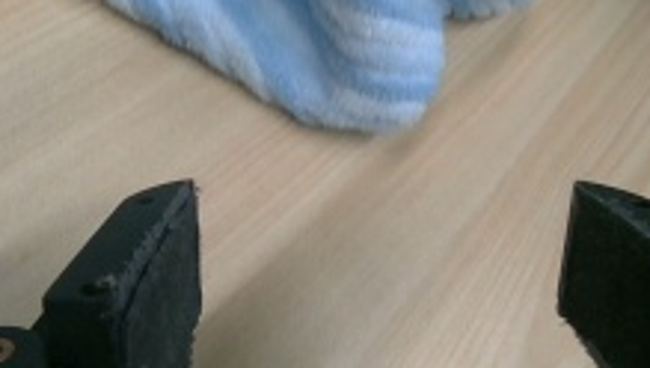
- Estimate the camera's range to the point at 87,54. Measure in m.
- roughly 0.151m
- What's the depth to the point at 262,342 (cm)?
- roughly 13.6cm
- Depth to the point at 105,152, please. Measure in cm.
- roughly 14.1cm
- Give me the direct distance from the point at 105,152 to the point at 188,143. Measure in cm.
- roughly 1.9cm
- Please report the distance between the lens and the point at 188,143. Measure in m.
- roughly 0.151m
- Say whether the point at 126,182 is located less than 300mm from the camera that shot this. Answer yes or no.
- yes
